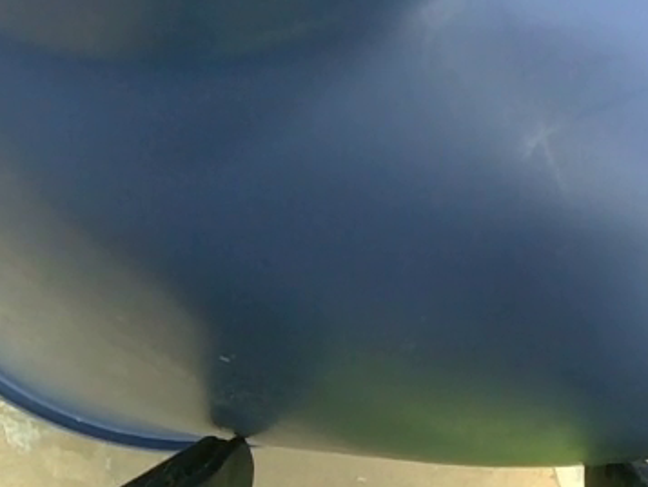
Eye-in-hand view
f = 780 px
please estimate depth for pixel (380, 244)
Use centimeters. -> Around 7.0 cm.
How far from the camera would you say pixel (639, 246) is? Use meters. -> Around 0.066 m.
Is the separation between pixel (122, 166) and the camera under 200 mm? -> Yes.
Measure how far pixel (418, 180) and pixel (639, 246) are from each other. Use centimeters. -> Around 2.1 cm.
